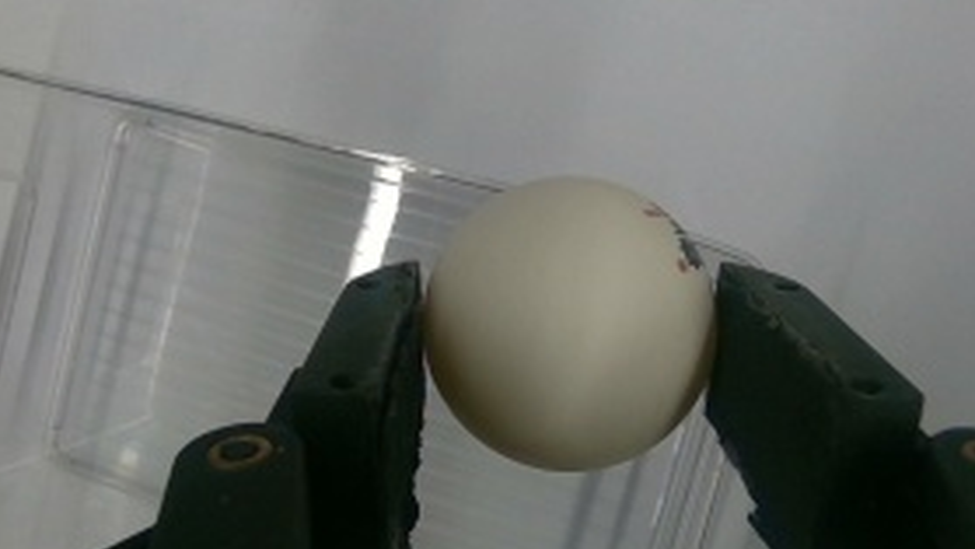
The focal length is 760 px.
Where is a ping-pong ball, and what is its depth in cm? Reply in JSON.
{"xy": [567, 319], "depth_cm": 8.0}
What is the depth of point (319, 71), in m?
0.304
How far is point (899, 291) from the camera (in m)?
0.264
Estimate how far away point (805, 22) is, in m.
0.267
